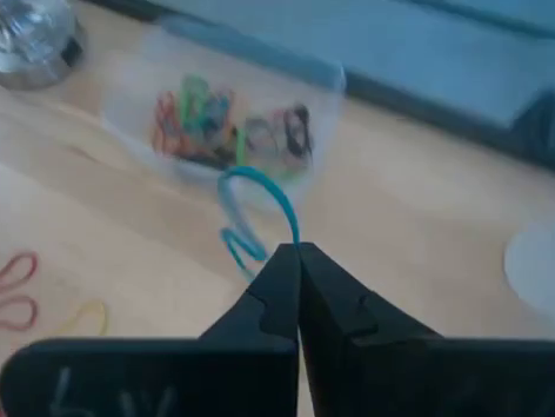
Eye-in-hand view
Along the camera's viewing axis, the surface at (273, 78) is 44 centimetres out.
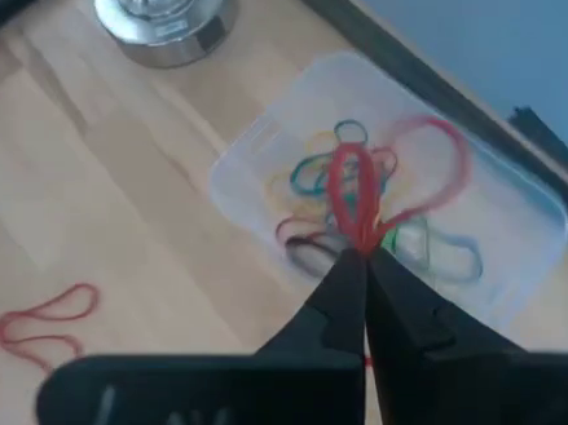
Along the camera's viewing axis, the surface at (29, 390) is 33 centimetres out.
